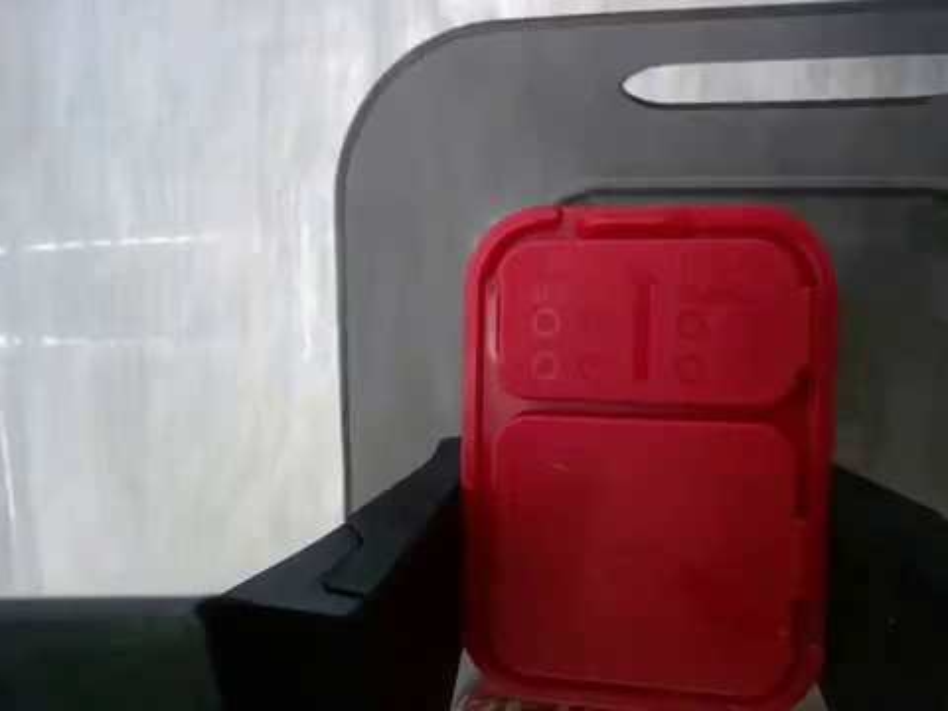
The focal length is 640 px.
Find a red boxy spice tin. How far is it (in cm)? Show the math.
Pixel: (650, 455)
Endpoints: (463, 454), (830, 462)
Span in the image = √((830 - 463)² + (462 - 454)²) = 367 px
True span ≈ 4.6 cm
Depth = focal length · true span / span in the image = 640 · 4.6 / 367 = 8.0 cm
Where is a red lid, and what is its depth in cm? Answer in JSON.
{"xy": [650, 297], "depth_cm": 8.0}
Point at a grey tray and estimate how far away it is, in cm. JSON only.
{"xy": [417, 237], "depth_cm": 17.6}
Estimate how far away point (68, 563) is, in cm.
20.6
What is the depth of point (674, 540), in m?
0.079
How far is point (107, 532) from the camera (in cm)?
20.2
